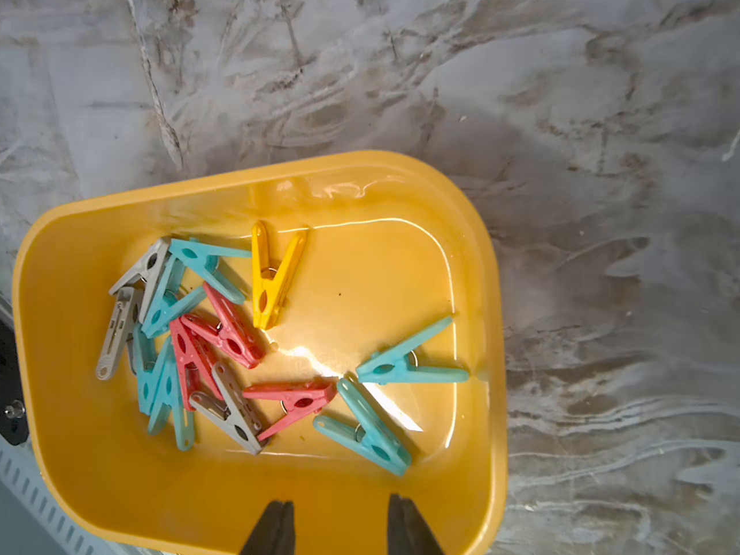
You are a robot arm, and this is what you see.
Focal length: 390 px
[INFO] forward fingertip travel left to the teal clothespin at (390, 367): 10.5 cm.
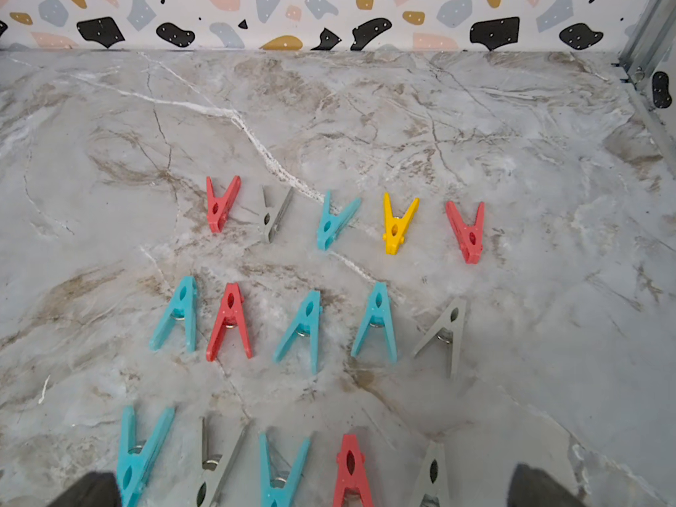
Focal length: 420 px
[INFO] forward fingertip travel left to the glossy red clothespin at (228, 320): 18.2 cm.
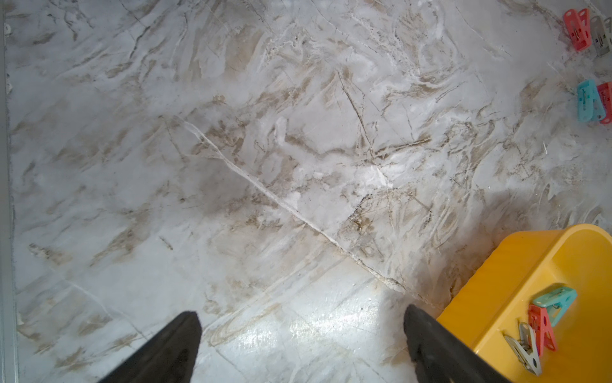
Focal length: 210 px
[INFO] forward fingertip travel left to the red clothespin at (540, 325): 10.5 cm.
